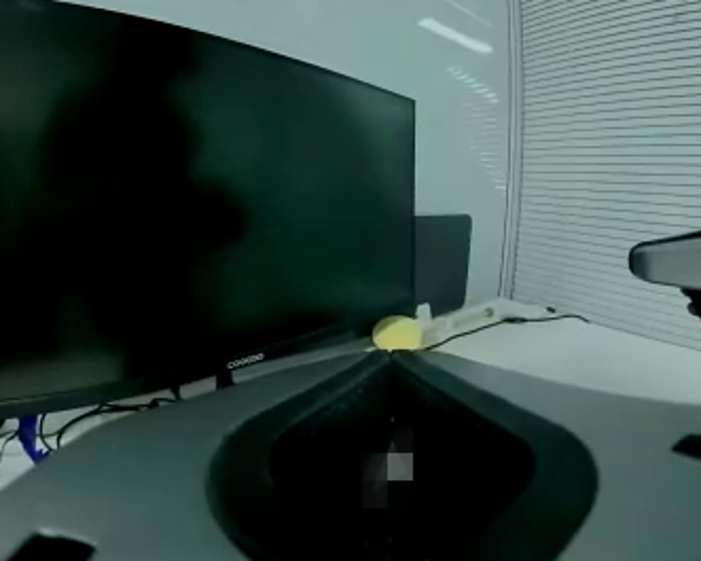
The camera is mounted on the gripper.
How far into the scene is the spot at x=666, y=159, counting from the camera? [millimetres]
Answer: About 473 mm.
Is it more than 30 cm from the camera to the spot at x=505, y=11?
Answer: Yes
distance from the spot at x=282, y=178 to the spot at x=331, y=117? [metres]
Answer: Roughly 0.110 m in a straight line.
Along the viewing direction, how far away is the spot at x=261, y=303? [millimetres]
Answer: That's 373 mm.
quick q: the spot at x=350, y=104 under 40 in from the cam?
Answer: Yes
